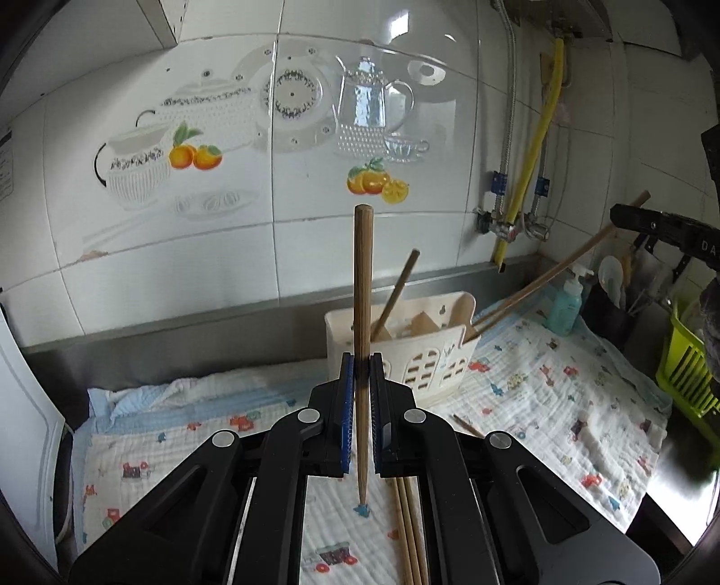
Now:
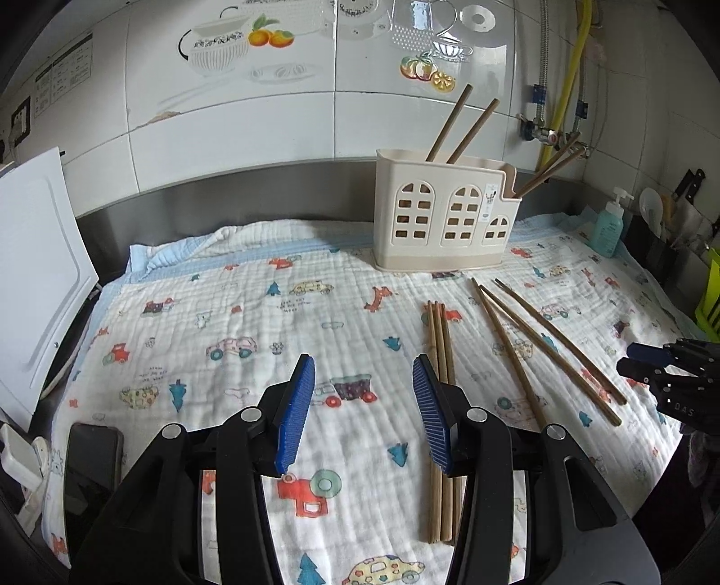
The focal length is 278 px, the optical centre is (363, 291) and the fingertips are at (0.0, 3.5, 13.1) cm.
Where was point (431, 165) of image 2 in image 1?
[386, 344]
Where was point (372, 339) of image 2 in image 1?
[343, 509]
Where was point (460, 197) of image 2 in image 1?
[417, 362]
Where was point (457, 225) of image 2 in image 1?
[414, 381]
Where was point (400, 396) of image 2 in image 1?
[376, 555]
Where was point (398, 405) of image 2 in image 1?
[375, 563]
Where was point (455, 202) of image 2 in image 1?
[412, 366]
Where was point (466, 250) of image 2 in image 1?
[424, 395]
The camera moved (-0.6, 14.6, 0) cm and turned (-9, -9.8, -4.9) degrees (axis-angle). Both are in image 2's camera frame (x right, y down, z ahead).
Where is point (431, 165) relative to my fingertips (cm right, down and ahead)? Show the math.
In image 1: (386, 344)
Lens distortion: too large to triangulate
Depth by eye ~ 26.7 cm
Right of the camera ~ 7.2 cm
Down from the camera ~ -13.3 cm
From the fingertips = (right, down, depth) - fingertips = (7.2, -13.3, 26.7) - (0.0, 3.5, 13.1) = (7.2, -16.8, 13.6) cm
Between the fingers? no
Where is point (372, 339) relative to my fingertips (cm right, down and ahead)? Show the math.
In image 1: (343, 509)
Lens distortion: too large to triangulate
Depth by eye ~ 26.1 cm
Right of the camera = (x - centre x) * depth / focal length = (372 - 363) * 26.1 / 278 = 0.8 cm
Down from the camera = (y - centre y) * depth / focal length = (339 - 291) * 26.1 / 278 = 4.5 cm
From the fingertips = (right, down, depth) - fingertips = (0.8, 4.5, 26.1) - (0.0, 3.5, 13.1) = (0.8, 1.0, 13.0) cm
Between the fingers? no
